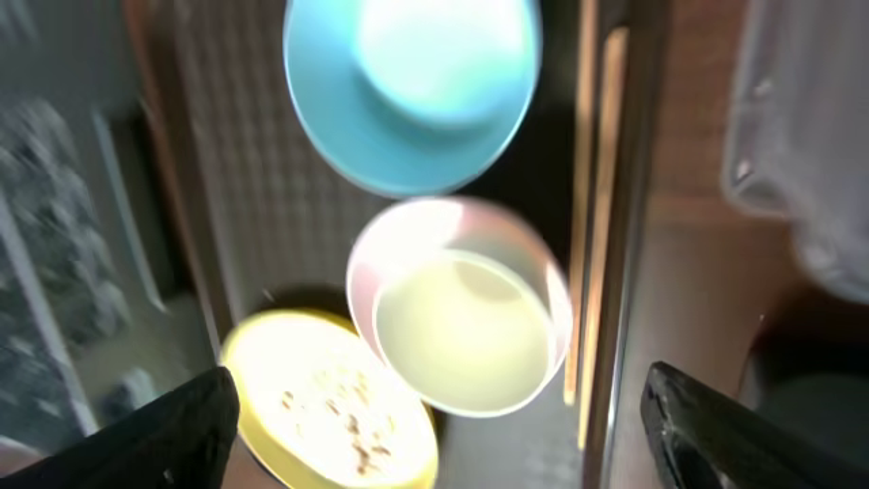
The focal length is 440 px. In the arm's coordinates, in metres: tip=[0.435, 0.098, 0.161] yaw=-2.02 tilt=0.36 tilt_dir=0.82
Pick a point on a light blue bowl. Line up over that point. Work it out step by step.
Light blue bowl: pixel (409, 155)
Going straight down, the gripper lands at: (515, 251)
Offset right in the image: about -0.067 m
Offset up in the image: about 0.032 m
Image right, in the arm's axes = (cos(yaw), sin(yaw)) = (cos(-2.02), sin(-2.02)) = (-0.434, -0.901)
Image up, in the arm's axes = (-sin(yaw), cos(yaw)) = (0.901, -0.434)
Move = offset right * image right + offset up * image up = -0.067 * (-0.434, -0.901) + 0.032 * (0.901, -0.434) = (0.058, 0.046) m
New position = tip + move = (0.435, 0.098) + (0.058, 0.046) = (0.493, 0.144) m
Distance to move = sqrt(0.058^2 + 0.046^2) = 0.074 m
Already lined up (within 0.02 m)? 0.074 >= 0.02, so no
